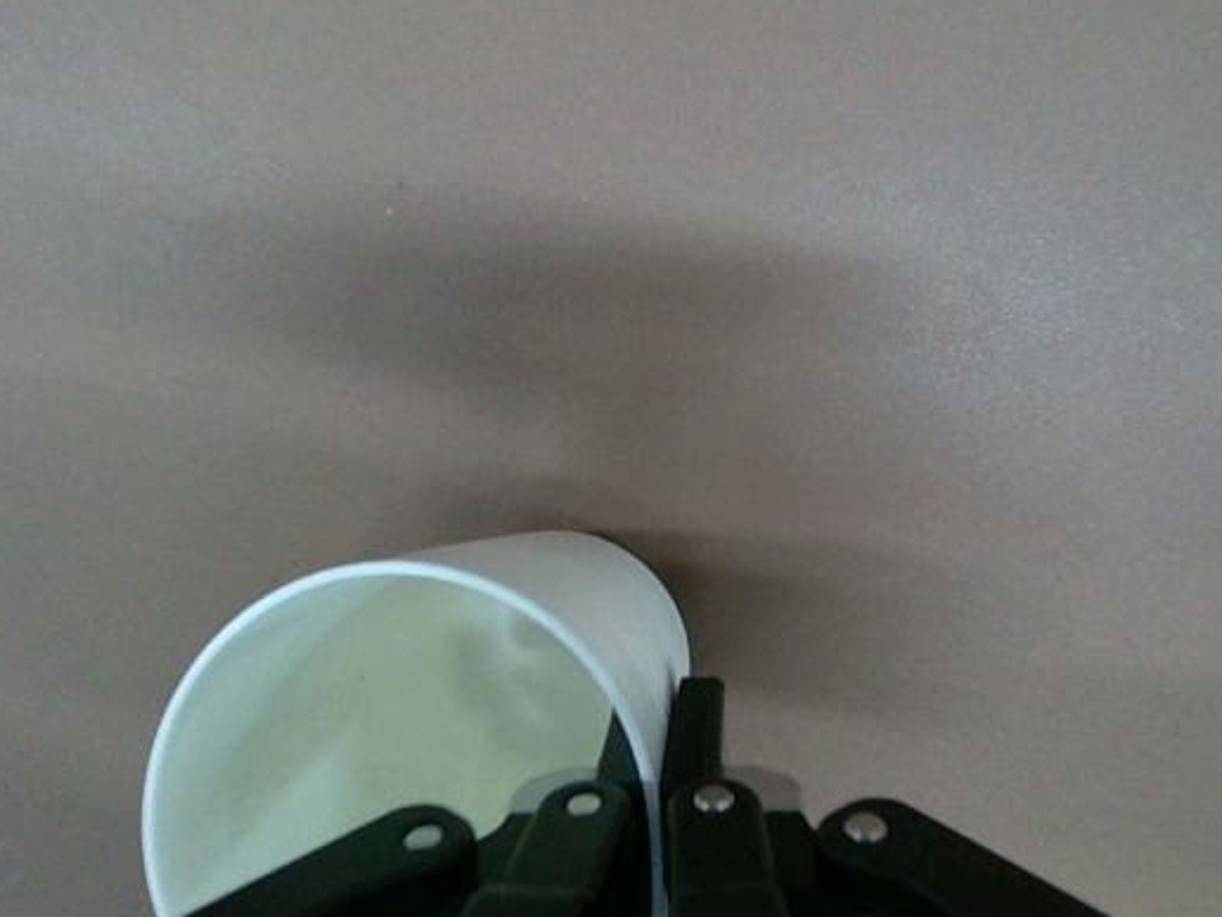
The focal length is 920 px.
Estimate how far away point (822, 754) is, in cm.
20.5
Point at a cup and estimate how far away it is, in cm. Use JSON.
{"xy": [458, 674], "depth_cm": 20.4}
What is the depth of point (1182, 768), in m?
0.20
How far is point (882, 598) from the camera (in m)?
0.20
